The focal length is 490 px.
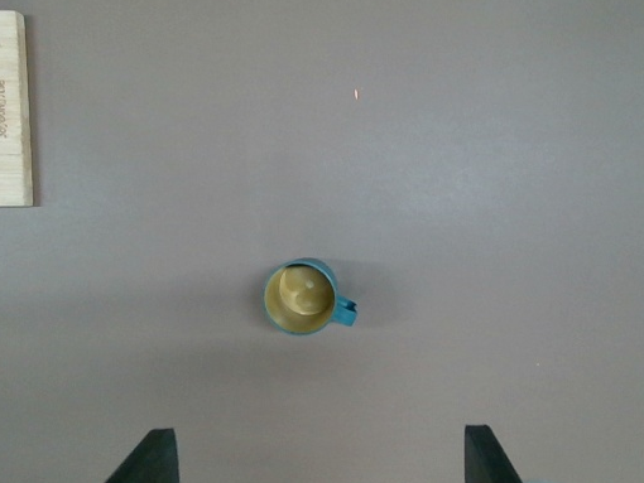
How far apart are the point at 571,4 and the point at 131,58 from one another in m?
0.55

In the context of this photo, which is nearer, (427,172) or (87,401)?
(427,172)

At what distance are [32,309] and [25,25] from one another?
1.189 ft

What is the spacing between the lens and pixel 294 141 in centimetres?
62.2

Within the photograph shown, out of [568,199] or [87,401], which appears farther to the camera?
[87,401]

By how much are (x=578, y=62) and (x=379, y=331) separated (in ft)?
1.37

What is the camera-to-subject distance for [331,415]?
2.094 feet

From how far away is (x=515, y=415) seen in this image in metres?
0.61

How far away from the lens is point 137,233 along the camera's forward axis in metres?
0.65

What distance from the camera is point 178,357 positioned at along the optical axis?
2.140 ft

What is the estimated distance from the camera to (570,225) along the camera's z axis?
1.957 feet

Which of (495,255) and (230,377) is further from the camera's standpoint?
(230,377)

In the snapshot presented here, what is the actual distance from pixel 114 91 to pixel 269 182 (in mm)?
227

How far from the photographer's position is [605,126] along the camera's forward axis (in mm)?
586

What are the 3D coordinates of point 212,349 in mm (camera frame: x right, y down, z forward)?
(-143, 143, 647)

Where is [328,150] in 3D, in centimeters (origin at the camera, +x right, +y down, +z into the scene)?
(1.0, -11.4, 61.9)

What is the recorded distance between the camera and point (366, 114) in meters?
0.61
